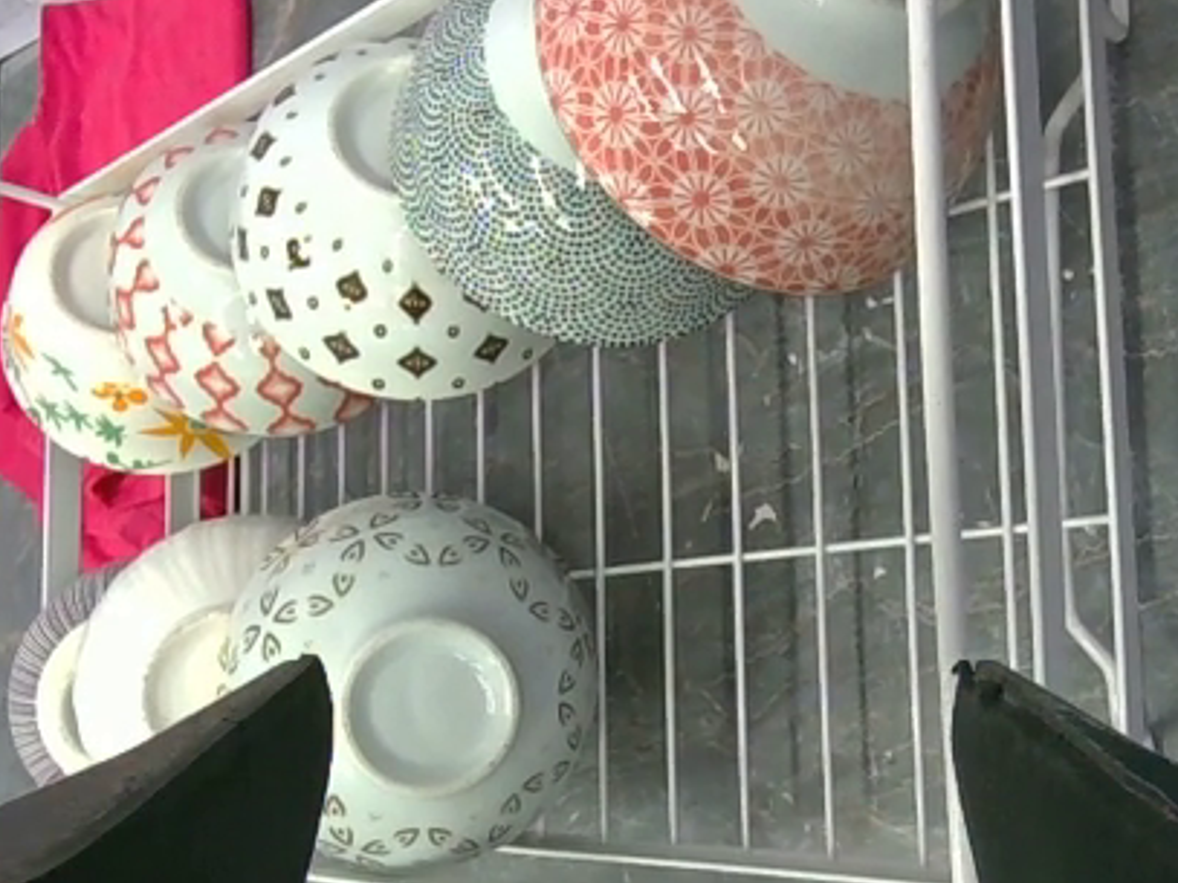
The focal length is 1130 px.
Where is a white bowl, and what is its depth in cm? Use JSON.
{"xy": [340, 279], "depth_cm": 32.0}
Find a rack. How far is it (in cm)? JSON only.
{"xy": [835, 496], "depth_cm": 35.8}
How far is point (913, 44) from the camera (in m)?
0.192
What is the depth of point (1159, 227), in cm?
30.2
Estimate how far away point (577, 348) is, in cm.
42.7
